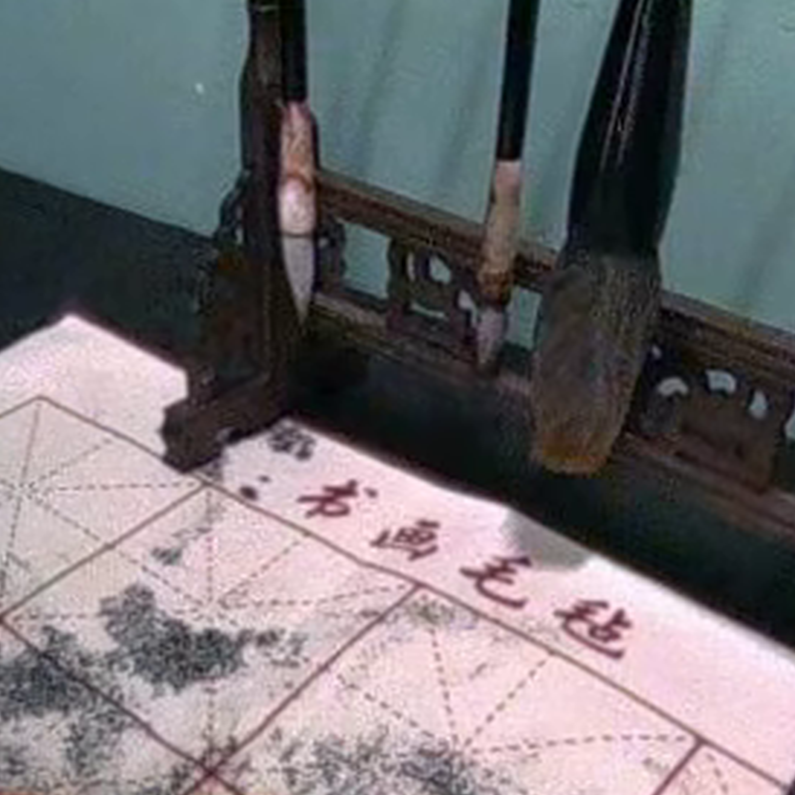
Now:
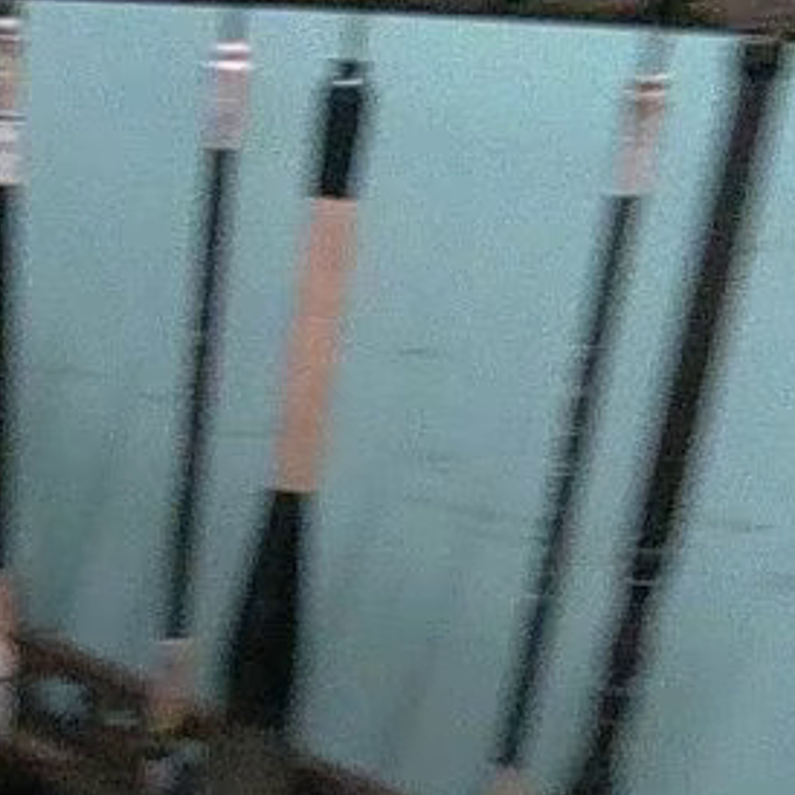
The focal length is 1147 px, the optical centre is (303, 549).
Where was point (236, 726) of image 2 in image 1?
[589, 257]
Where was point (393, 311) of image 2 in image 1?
out of view
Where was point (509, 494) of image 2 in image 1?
out of view
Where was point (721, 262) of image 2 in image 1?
out of view
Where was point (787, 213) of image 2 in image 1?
out of view
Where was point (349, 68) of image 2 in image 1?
out of view
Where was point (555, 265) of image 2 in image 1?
out of view
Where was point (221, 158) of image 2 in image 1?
out of view
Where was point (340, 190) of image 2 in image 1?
out of view
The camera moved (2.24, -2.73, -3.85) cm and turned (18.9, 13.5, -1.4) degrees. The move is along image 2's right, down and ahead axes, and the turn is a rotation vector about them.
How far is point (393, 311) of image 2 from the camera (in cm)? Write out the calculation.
Same point in image 1: out of view, so can't triangulate
Estimated depth: about 45.0 cm
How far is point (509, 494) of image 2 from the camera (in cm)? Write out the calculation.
Same point in image 1: out of view, so can't triangulate
Estimated depth: about 44.5 cm
